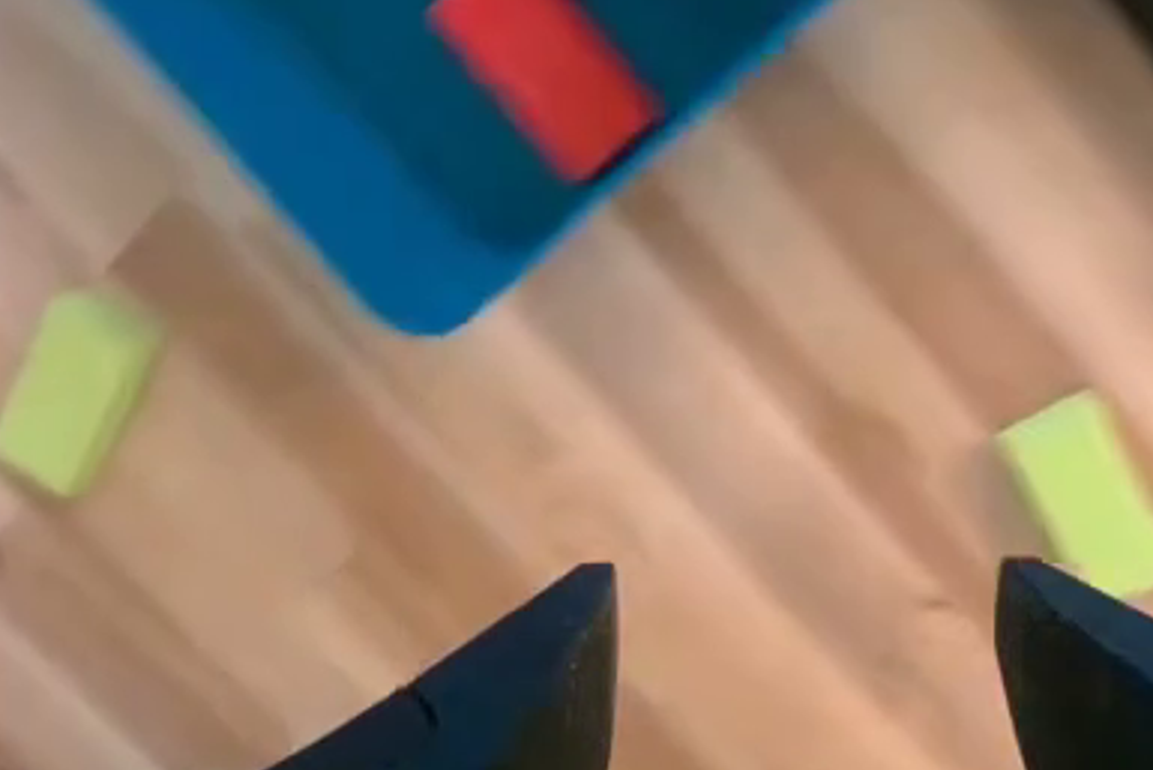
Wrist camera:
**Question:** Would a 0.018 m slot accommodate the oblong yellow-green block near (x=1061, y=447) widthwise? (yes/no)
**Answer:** No.

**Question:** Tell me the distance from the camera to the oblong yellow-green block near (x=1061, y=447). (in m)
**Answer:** 0.284 m.

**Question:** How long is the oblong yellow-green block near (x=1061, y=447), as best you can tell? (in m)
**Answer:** 0.061 m.

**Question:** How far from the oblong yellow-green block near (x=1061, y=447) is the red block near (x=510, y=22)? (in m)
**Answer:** 0.195 m.

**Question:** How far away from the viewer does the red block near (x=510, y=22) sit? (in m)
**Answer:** 0.261 m.

